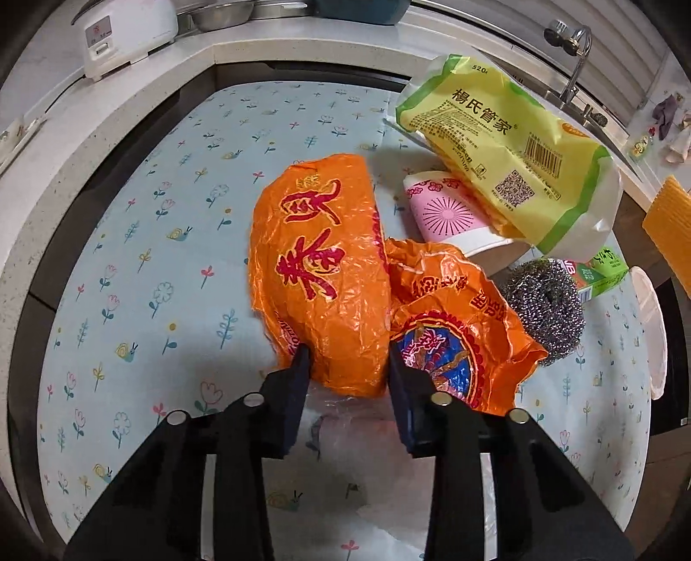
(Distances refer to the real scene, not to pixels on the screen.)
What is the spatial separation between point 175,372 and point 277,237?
103mm

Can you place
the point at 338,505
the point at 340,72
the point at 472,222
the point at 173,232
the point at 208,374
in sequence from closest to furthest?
the point at 338,505, the point at 208,374, the point at 472,222, the point at 173,232, the point at 340,72

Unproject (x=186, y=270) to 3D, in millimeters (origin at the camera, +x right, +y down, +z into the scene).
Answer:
(-111, -7, 161)

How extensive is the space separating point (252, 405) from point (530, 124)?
0.209m

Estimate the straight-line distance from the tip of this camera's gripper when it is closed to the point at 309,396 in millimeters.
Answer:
35

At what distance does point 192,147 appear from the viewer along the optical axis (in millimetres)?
230

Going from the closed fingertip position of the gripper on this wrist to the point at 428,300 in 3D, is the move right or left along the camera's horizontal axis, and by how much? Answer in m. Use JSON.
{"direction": "right", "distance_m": 0.041}

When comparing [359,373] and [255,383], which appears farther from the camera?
[255,383]

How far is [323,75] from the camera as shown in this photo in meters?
0.323

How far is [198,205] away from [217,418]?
0.587 ft

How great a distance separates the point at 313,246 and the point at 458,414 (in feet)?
0.304

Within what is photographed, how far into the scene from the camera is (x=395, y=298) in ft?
0.436

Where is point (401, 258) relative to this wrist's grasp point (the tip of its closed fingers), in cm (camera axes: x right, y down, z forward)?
(2.8, -4.6, 0.2)

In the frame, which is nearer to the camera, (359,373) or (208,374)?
(359,373)

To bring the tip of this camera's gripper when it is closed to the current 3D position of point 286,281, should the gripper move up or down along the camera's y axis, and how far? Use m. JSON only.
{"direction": "up", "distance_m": 0.034}

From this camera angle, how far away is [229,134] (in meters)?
0.241

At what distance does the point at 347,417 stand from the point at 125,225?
0.785ft

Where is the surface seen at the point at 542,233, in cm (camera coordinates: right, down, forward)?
(11.6, -2.8, 12.5)

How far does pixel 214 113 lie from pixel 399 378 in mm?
366

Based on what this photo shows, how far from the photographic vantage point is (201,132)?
245 mm

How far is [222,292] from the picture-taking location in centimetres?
15.7

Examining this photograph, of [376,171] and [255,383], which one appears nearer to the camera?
[255,383]

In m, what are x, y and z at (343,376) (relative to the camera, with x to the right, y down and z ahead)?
(-0.001, 0.041, 0.108)

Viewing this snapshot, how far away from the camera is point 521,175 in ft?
0.425

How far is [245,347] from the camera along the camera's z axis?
5.63 inches

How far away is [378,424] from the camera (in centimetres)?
13.0

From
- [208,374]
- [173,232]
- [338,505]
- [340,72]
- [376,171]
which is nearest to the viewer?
[338,505]
